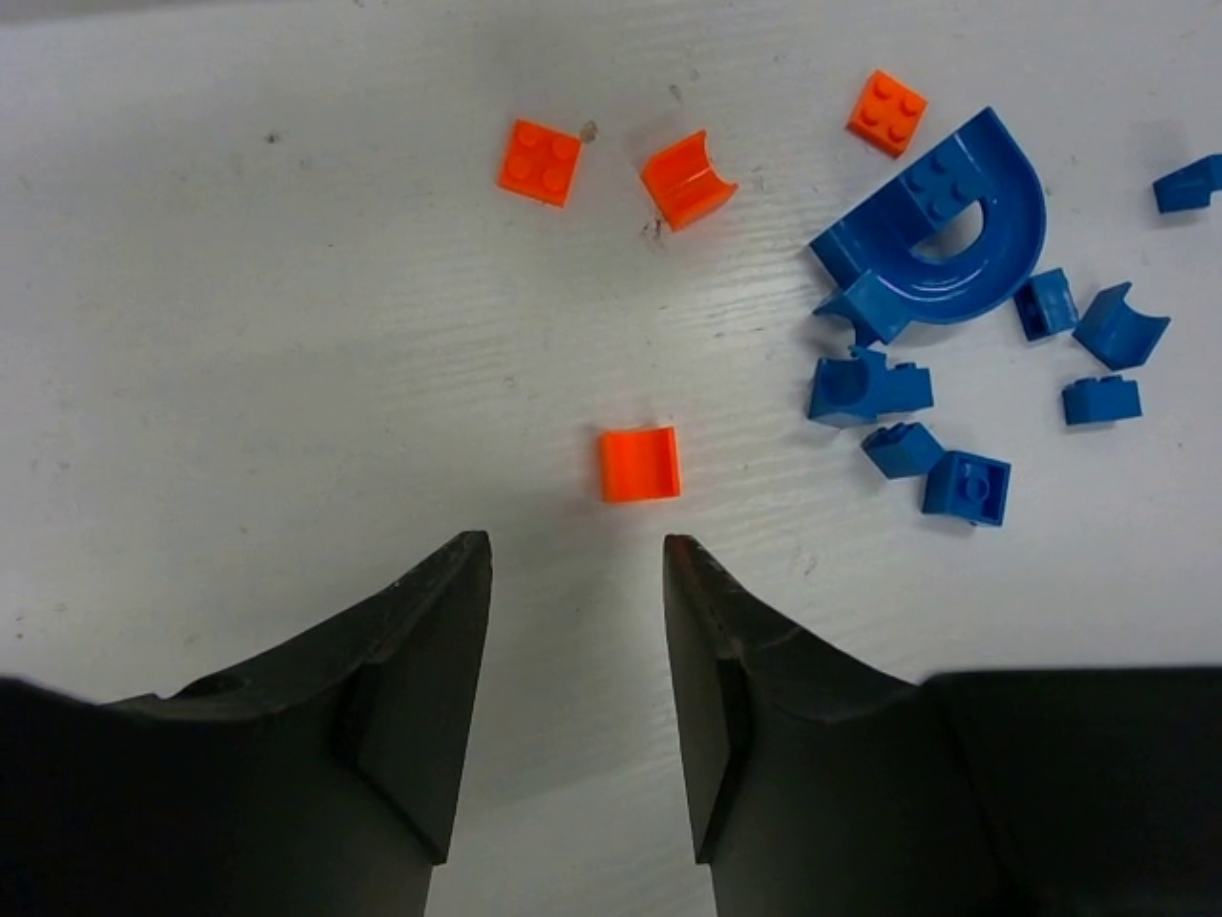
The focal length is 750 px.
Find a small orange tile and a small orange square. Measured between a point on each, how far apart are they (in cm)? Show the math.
Small orange tile: pixel (638, 457), depth ≈ 16.7 cm
Small orange square: pixel (541, 157), depth ≈ 17.0 cm
Gap in the image plane ≈ 7.2 cm
Depth gap = 17.0 - 16.7 = 0.3 cm
Straight-line distance = √(gap in the image plane² + depth gap²) = √(7.2² + 0.3²) = 7.2 cm
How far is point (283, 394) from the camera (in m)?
0.159
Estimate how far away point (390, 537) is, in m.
0.161
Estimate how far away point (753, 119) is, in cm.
18.3
